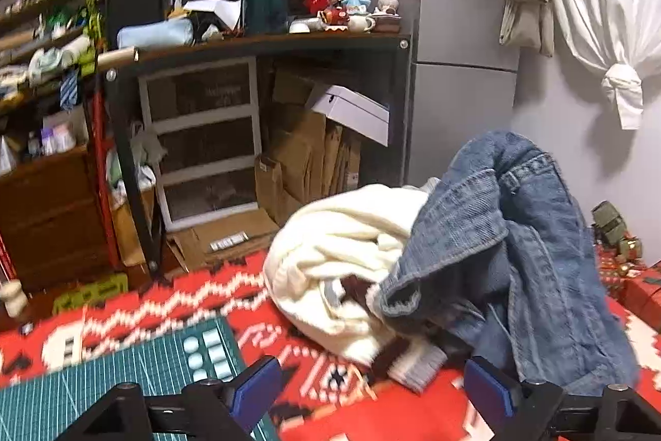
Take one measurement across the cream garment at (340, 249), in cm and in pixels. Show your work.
Physical size ≈ 11.8 cm
Edges: (319, 342), (355, 191)
Size in the image = √((355 − 319)² + (342 − 191)²) = 155 px
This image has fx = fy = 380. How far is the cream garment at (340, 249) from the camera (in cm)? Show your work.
Distance = focal length × physical size ÷ size in the image = 380 × 11.8 ÷ 155 = 28.9 cm
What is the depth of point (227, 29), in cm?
98.5
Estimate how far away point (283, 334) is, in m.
0.30
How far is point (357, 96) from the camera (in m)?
1.17
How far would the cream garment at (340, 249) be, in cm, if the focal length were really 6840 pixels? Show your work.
Distance = focal length × physical size ÷ size in the image = 6840 × 11.8 ÷ 155 = 520.7 cm
